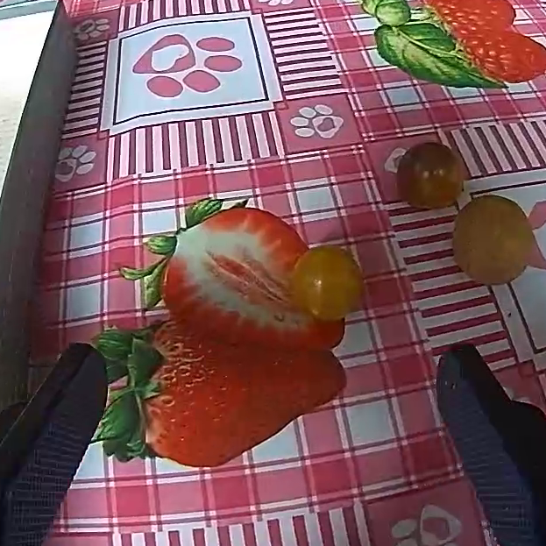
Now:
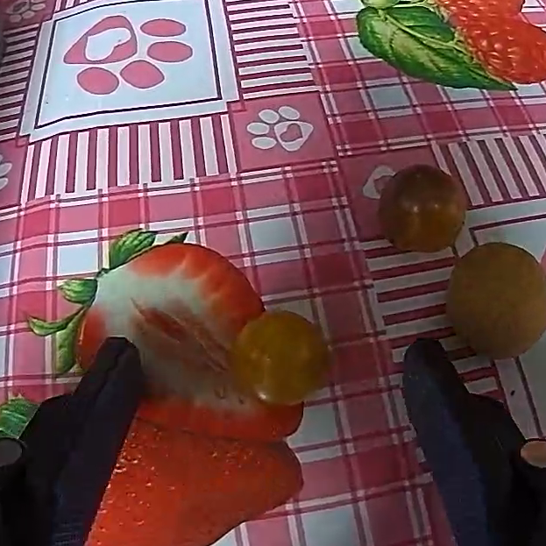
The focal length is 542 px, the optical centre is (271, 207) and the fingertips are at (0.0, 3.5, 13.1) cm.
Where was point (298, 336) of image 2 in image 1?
[338, 268]
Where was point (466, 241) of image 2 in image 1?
[467, 201]
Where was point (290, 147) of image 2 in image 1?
[326, 135]
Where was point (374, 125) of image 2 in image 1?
[392, 117]
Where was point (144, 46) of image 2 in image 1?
[201, 58]
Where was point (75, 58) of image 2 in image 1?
[143, 68]
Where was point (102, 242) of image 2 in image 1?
[178, 208]
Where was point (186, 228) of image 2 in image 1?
[246, 196]
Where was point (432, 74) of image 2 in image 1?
[437, 77]
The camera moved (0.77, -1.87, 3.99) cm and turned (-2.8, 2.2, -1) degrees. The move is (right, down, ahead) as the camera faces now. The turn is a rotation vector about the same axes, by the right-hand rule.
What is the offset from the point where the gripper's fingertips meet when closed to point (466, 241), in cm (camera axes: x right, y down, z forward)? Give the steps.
Same point in image 1: (467, 201)
Lens distortion: small
Corrected for the turn = (467, 201) rotated by (2.8, -2.2, 1) degrees = (444, 178)
Disparity in y = 178 - 241 = -63 px
Pixels from centre = 178 - 207 = -29 px
Depth = (focal length * move down - pixels from centre * move ahead) / disparity = (542 * (-1.87) - (-29) * 3.99) / (-63) = (-1013.54 - (-115.71)) / (-63) = -897.83 / (-63) = 14.3 cm
Right of the camera: about 5.4 cm
Down from the camera: about 0.9 cm
From the fingertips = (right, down, depth) - fingertips = (5.4, 0.9, 14.3) - (0.0, 3.5, 13.1) = (5.4, -2.6, 1.2) cm
Would closing now pinch that exact spot? no
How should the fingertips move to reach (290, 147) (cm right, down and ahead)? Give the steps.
Same point in image 1: (326, 135)
Lens distortion: small
Corrected for the turn = (326, 135) rotated by (2.8, -2.2, 1) degrees = (307, 109)
Disparity in y = 109 - 147 = -38 px
Pixels from centre = 109 - 207 = -98 px
Depth = (focal length * move down - pixels from centre * move ahead) / disparity = (542 * (-1.87) - (-98) * 3.99) / (-38) = (-1013.54 - (-391.02)) / (-38) = -622.52 / (-38) = 16.4 cm
Right of the camera = (x - centre x) * depth / focal length = (290 - 271) * 16.4 / 542 = 0.6 cm
Down from the camera = (y - centre y) * depth / focal length = (147 - 207) * 16.4 / 542 = -1.8 cm
From the fingertips = (right, down, depth) - fingertips = (0.6, -1.8, 16.4) - (0.0, 3.5, 13.1) = (0.6, -5.3, 3.3) cm
Would closing now pinch that exact spot? no
